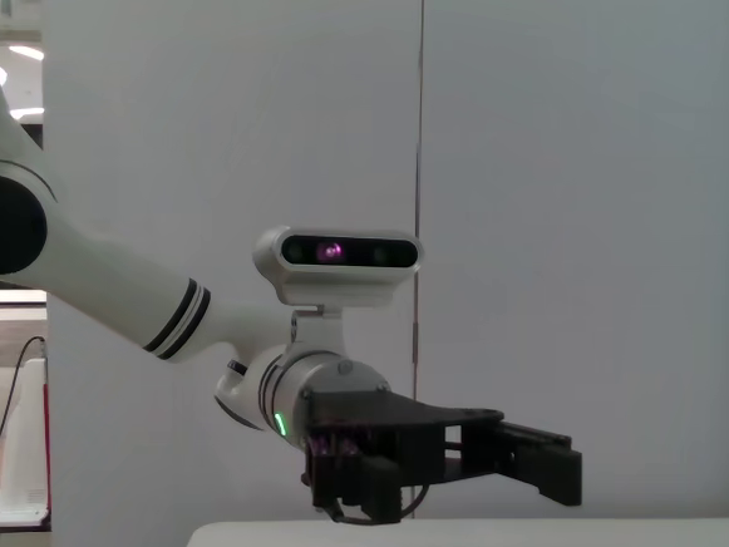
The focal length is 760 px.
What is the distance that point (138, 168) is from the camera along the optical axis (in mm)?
803

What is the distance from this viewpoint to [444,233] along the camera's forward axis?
0.813m

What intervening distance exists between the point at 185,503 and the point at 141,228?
0.966 feet

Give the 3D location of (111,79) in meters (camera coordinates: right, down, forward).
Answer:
(-0.262, -0.200, 0.799)

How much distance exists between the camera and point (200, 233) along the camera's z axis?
2.642ft

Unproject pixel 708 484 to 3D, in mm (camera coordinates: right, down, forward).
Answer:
(382, 235, 842)

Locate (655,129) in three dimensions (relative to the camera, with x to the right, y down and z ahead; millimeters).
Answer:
(313, -154, 815)

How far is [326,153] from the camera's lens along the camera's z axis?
31.73 inches

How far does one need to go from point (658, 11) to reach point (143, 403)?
68.3 cm

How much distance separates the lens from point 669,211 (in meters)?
0.823

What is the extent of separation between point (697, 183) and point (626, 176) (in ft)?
0.254

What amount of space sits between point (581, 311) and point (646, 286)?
76mm

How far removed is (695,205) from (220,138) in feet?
1.691

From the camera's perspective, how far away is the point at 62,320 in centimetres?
80.5

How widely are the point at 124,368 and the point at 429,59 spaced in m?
0.456

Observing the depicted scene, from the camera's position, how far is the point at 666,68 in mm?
809

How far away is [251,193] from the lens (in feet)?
2.645

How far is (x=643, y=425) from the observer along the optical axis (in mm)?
836
